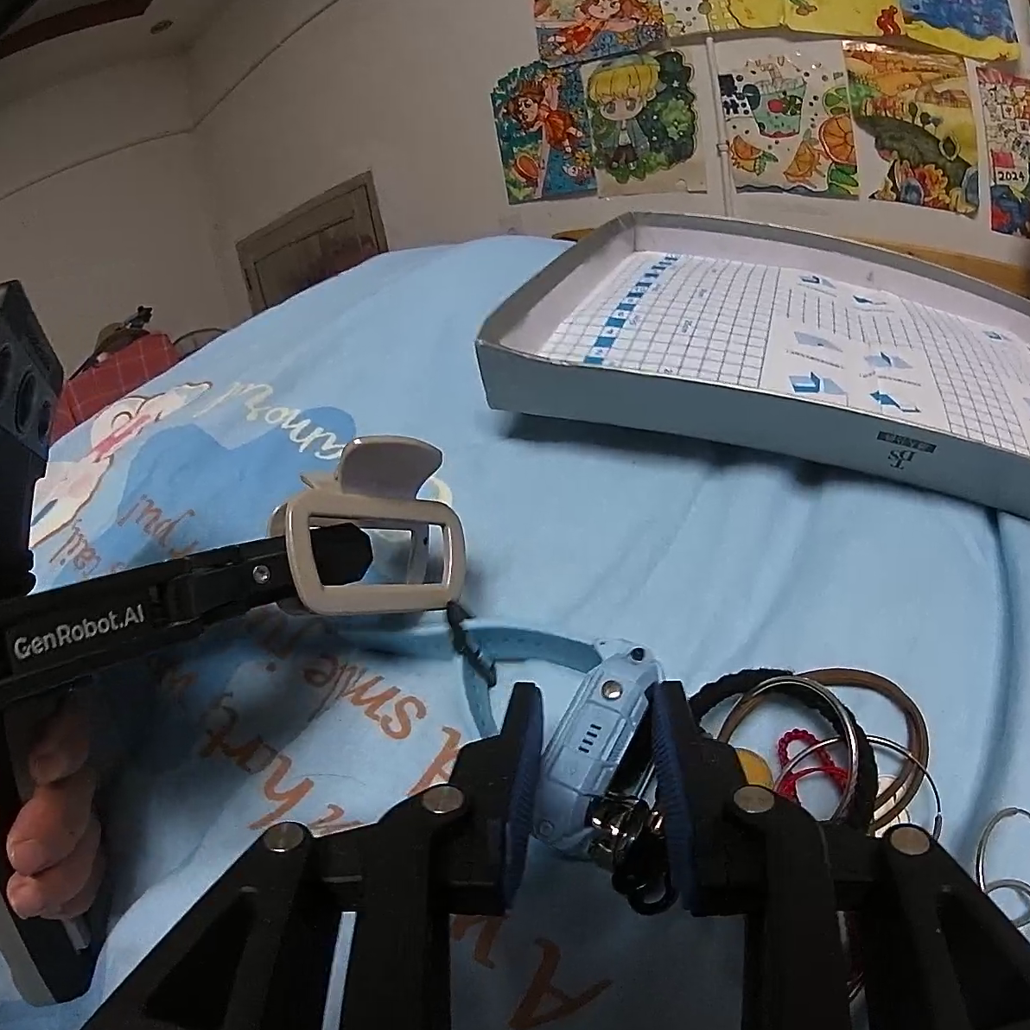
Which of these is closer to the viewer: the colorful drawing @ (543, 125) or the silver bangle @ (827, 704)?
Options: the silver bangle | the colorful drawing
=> the silver bangle
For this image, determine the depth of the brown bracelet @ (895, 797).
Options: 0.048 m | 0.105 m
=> 0.105 m
